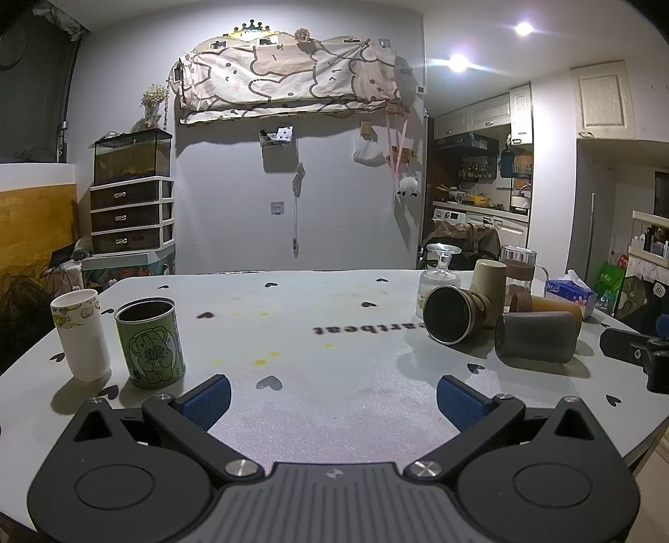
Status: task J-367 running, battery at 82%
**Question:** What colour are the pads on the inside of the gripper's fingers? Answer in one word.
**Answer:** Blue

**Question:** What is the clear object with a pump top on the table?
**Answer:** A pump bottle

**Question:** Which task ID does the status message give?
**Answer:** J-367

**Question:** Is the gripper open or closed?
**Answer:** It is open

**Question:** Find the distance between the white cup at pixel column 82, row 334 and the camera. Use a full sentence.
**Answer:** The white cup at pixel column 82, row 334 has a depth from the camera of 26.2 centimetres.

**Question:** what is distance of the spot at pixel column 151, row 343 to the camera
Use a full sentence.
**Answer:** The z-distance from the camera to the spot at pixel column 151, row 343 is 28.5 centimetres.

